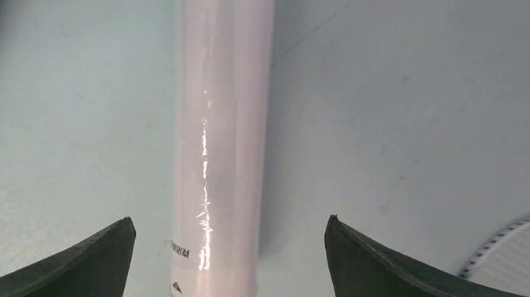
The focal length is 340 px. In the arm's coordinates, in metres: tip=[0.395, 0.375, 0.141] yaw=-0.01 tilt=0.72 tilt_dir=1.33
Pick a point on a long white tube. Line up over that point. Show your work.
Long white tube: at (222, 157)
Where the gripper would land: (207, 193)
Gap right in the image ≈ 0.010 m
Gap up in the image ≈ 0.023 m
Image right, in the arm's axes = (cos(yaw), sin(yaw)) = (cos(-0.01), sin(-0.01)) = (1.000, -0.010)
Image up, in the arm's axes = (-sin(yaw), cos(yaw)) = (0.010, 1.000)
Move = gap right × image right + gap up × image up = 0.010 × (1.000, -0.010) + 0.023 × (0.010, 1.000) = (0.010, 0.023) m
Goal = tip + move = (0.395, 0.375) + (0.010, 0.023) = (0.405, 0.398) m
Distance to move = √(0.010² + 0.023²) = 0.025 m
Lined up before moving (within 0.02 m)? 0.025 ≥ 0.02, so no
